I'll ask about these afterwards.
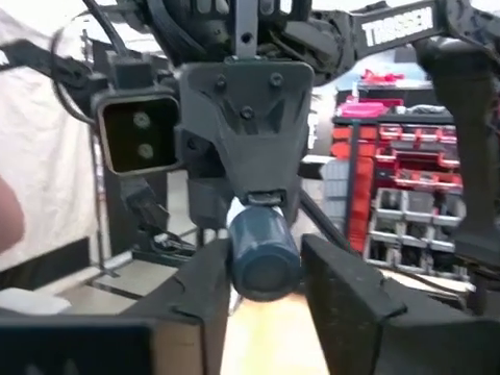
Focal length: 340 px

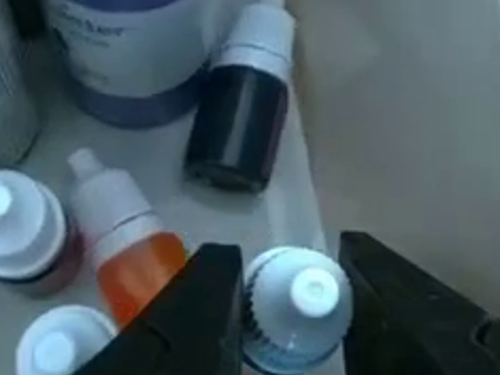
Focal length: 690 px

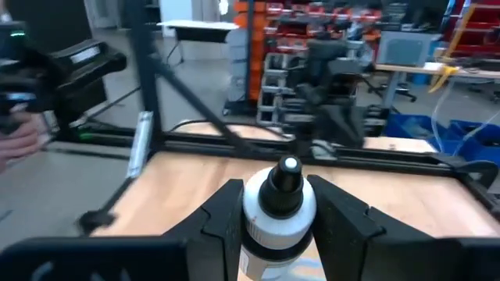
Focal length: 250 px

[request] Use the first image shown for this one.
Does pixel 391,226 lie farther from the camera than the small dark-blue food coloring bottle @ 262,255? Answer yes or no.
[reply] yes
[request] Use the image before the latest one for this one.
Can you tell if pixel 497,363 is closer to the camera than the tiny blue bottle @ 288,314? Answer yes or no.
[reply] yes
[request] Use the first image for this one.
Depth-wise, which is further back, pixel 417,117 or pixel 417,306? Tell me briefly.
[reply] That's pixel 417,117.
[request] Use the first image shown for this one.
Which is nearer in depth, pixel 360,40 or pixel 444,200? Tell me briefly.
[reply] Pixel 360,40, by the look of it.
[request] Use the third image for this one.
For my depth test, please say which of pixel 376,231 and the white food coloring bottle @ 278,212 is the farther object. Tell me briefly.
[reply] The white food coloring bottle @ 278,212 is the more distant one.
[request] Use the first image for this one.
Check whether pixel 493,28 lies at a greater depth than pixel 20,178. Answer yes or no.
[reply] no
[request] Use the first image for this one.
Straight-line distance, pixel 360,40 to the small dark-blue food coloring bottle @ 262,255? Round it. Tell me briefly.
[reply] It's about 0.29 meters.
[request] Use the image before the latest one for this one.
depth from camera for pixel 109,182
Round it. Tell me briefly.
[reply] Pixel 109,182 sits about 0.14 meters away.
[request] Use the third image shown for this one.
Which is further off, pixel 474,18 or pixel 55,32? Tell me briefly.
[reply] Pixel 474,18 is the farther one.
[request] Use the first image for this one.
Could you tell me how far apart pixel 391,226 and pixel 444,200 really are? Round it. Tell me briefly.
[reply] I get 0.31 meters.
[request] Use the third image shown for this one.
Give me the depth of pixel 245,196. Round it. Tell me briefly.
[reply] 0.09 meters from the camera.
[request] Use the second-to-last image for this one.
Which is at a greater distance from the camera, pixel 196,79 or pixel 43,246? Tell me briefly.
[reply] Pixel 196,79 is further away.
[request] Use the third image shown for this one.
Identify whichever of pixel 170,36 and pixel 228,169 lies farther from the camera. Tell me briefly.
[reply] Looks like pixel 170,36.
